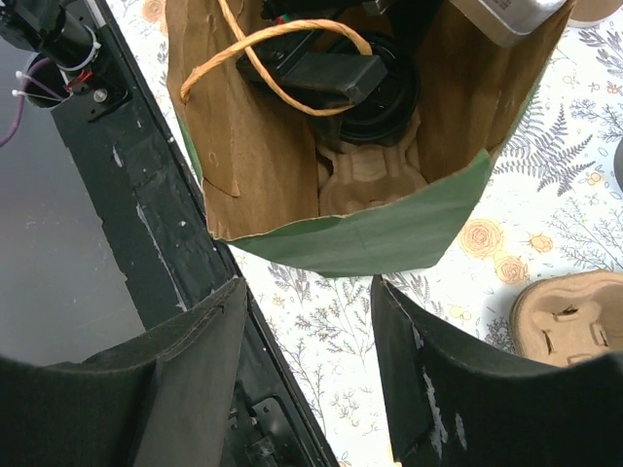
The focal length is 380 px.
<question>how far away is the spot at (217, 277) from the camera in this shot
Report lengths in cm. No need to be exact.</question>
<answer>43cm</answer>
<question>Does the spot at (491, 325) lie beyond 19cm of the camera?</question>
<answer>Yes</answer>
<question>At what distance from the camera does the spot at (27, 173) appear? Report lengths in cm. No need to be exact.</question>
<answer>51cm</answer>
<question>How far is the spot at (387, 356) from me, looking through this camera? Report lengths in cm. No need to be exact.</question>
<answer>12cm</answer>
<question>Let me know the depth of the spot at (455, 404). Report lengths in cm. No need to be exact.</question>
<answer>6cm</answer>
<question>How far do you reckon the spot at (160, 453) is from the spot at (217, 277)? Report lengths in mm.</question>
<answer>369mm</answer>
